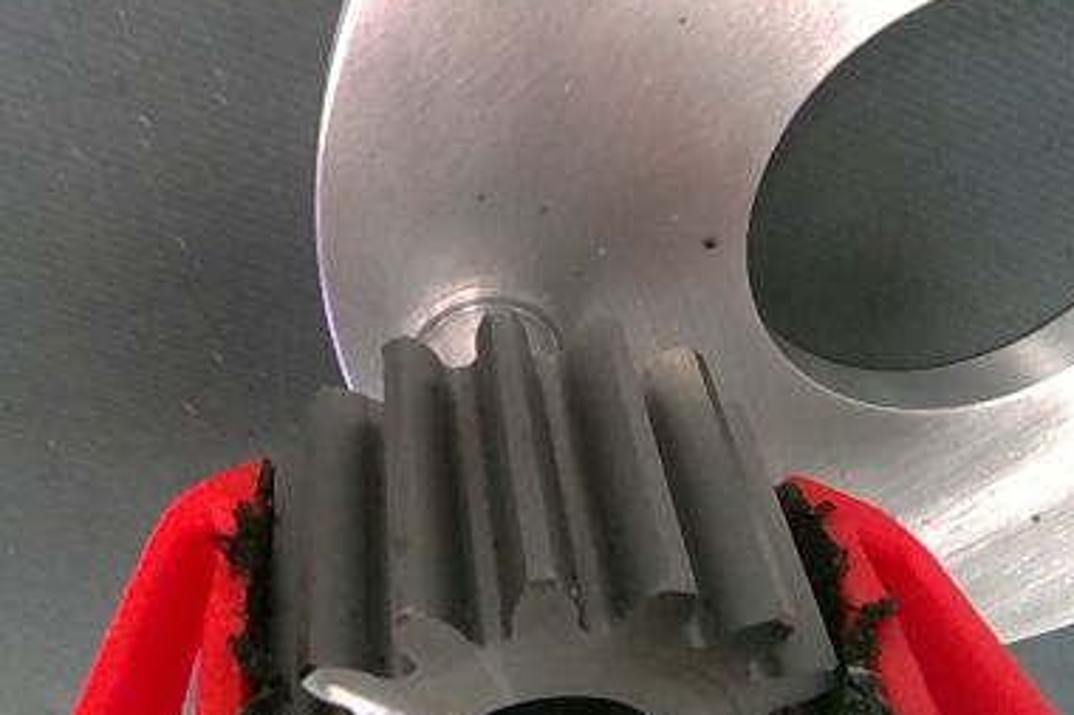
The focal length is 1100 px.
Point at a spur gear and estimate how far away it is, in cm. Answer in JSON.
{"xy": [549, 634], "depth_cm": 7.5}
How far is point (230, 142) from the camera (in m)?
0.111
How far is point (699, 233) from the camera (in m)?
0.110
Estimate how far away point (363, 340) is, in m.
0.114
